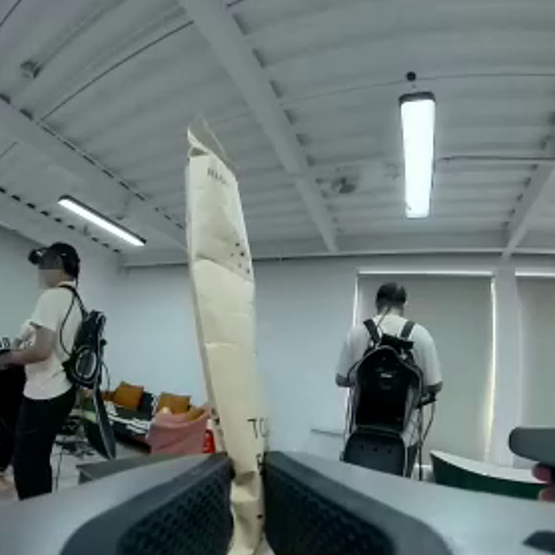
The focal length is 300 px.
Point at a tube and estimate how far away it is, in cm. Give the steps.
Position in the image: (222, 338)
Edges: (202, 366), (256, 361)
Size in the image = sqrt((256 - 202)^2 + (366 - 361)^2) = 54 px
Real size ≈ 2.1 cm
Depth = focal length * real size / size in the image = 300 * 2.1 / 54 = 11.7 cm
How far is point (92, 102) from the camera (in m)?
1.881
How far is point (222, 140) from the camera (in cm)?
224.2
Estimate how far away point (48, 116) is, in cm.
200.1
